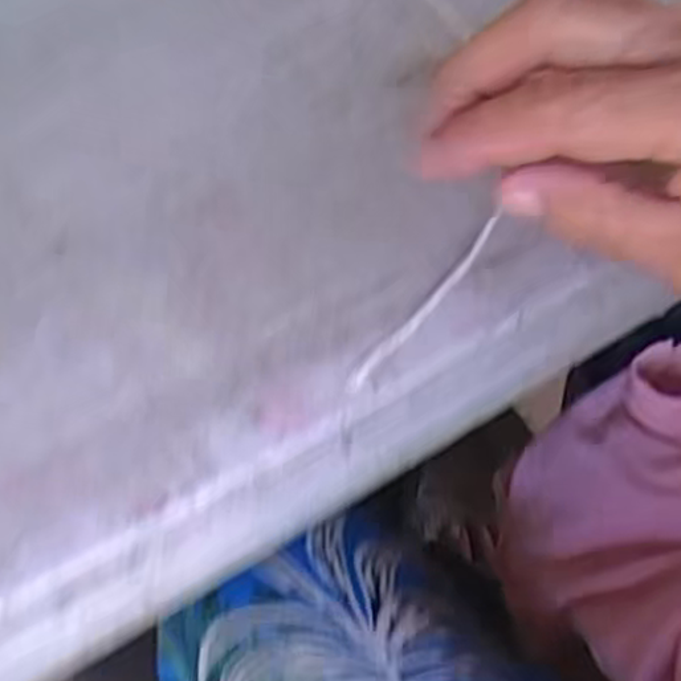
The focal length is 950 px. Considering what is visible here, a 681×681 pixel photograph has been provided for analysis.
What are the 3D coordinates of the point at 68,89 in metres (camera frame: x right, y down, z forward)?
(-0.088, -0.082, 0.309)

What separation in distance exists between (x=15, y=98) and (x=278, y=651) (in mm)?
203

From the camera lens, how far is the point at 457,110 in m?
0.247

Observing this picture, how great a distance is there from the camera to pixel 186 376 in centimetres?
25.4

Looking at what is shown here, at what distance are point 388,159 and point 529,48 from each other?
7.0cm

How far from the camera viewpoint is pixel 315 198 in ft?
0.938

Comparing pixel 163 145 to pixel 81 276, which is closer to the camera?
pixel 81 276

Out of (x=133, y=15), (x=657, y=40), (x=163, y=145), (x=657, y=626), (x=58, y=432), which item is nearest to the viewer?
(x=657, y=40)

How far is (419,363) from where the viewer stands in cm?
25.9

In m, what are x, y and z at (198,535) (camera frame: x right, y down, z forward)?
(-0.036, 0.049, 0.246)

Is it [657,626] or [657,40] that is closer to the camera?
[657,40]

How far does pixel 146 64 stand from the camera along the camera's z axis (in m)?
0.314

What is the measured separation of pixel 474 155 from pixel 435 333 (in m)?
0.052

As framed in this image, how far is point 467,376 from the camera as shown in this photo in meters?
0.269

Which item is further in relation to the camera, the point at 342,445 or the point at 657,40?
the point at 342,445

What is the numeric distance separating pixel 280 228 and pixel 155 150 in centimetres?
5.0

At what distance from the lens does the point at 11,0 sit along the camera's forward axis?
0.333 meters

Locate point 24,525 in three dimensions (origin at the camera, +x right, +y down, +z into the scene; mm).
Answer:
(-76, 44, 238)

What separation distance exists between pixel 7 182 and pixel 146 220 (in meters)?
0.046

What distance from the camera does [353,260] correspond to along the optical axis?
0.273m

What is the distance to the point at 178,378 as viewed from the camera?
0.834 feet

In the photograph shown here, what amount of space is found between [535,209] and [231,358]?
90 millimetres

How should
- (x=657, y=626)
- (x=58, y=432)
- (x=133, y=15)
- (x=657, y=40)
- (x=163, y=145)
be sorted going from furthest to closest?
(x=657, y=626)
(x=133, y=15)
(x=163, y=145)
(x=58, y=432)
(x=657, y=40)
